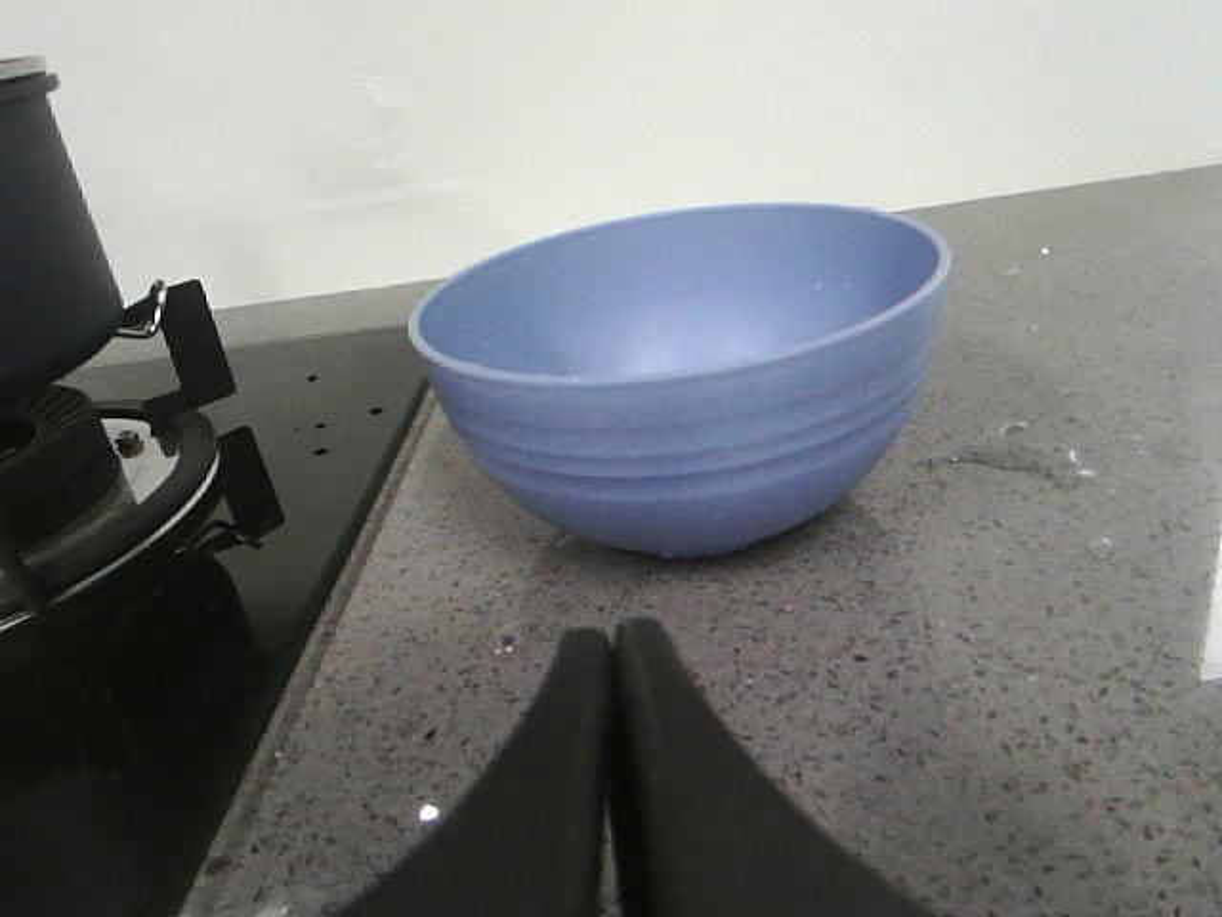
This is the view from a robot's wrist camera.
What width must the gripper clear to close on the blue bowl at column 688, row 375 in centimetres? Roughly is fine.
Answer: 12 centimeters
Which would the camera see as farther away: the speckled counter at column 955, row 631 or the pot at column 44, row 239?
Answer: the pot
